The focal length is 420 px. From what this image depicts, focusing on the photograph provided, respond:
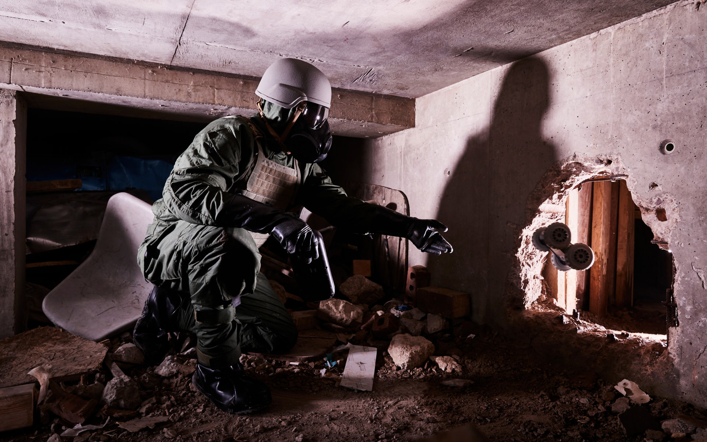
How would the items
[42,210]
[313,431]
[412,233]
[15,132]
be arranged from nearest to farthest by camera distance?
[313,431]
[412,233]
[15,132]
[42,210]

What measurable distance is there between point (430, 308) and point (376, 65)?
2086mm

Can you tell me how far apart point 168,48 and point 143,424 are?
2.41m

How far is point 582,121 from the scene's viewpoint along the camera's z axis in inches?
104

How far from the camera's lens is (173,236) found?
7.95 ft

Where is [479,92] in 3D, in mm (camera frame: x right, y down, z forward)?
(1029, -1047, 3402)

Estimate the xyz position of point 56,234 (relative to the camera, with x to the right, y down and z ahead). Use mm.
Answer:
(-2736, 120, 3848)

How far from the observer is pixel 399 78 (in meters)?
3.57

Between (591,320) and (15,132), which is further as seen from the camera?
(591,320)

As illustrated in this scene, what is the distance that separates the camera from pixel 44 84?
2990 millimetres

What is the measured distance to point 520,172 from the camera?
3.06m

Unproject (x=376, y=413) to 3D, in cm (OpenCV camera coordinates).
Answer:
(12, 102, 223)

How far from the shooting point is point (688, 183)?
2158 millimetres

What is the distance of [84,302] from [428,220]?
290 centimetres

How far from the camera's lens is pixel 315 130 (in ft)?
8.12

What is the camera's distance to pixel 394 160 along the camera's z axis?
4.64 metres

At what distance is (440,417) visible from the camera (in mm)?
2174

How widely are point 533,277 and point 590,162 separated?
38.8 inches

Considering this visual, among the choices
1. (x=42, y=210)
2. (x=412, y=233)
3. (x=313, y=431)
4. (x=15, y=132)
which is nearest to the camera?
(x=313, y=431)

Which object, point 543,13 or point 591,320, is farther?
point 591,320

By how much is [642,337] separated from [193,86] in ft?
12.5

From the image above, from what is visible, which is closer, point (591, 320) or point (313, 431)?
point (313, 431)

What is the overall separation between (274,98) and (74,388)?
1.94m
